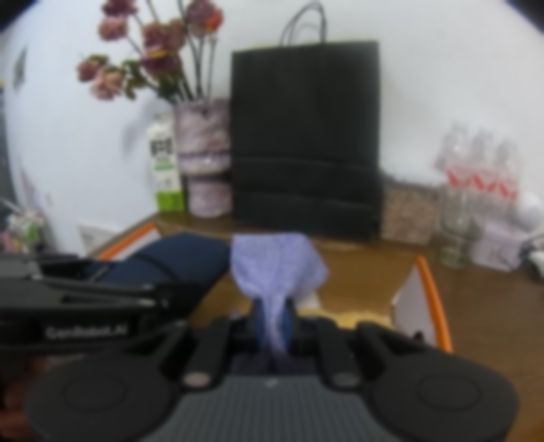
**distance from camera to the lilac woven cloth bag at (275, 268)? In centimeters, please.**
16.0

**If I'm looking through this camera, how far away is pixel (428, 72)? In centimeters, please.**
31.8

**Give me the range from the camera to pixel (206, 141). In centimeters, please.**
42.6

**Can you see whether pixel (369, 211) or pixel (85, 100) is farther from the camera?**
pixel (85, 100)

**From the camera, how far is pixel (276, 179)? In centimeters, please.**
41.8

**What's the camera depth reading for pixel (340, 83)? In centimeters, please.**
30.8

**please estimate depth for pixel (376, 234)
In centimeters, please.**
42.6

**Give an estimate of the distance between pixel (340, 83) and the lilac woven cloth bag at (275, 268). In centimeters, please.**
30.8

